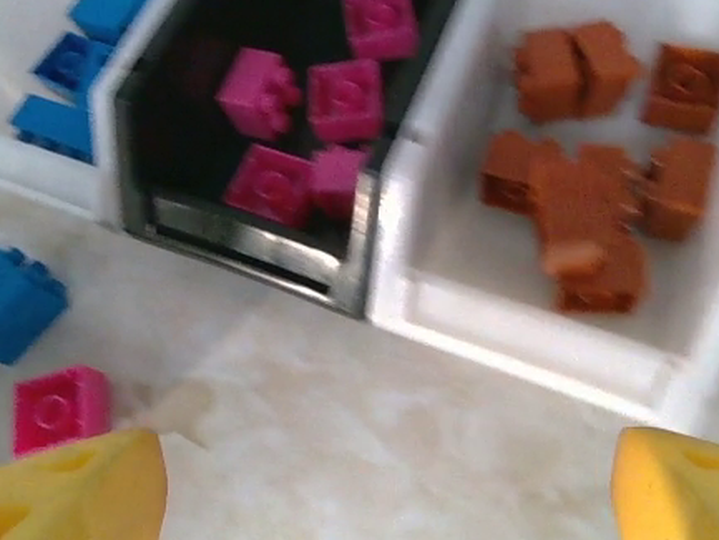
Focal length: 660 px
If someone behind the camera can't find the orange-brown brick @ [681, 166], should I say check to the right or left of the pink lego @ [379, 12]? -> Right.
Once the picture is given a quarter turn to the left, is the blue lego @ [7, 299] positioned lower or higher than the orange-brown brick @ [681, 166]? -> Lower.
Someone told to hand over the left one of the blue lego @ [7, 299] and the pink lego @ [379, 12], as seen in this photo, gives the blue lego @ [7, 299]. Was that wrong? -> No.
If you index the photo as a matrix with rows counted from the top, does the blue lego @ [7, 299] sit in an earlier row than the orange-brown brick @ [681, 166]? -> No.
